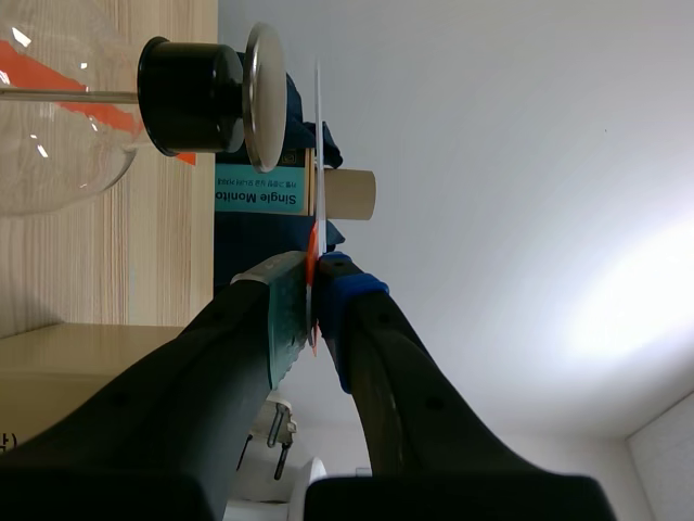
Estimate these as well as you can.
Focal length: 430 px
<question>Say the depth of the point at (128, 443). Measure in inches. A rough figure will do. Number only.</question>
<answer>2</answer>
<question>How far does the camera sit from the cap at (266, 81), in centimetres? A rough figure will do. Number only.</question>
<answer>14</answer>
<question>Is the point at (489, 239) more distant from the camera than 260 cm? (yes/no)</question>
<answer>No.</answer>
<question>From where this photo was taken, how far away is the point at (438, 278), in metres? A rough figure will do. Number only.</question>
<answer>1.39</answer>
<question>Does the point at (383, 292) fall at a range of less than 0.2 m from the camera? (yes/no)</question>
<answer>Yes.</answer>
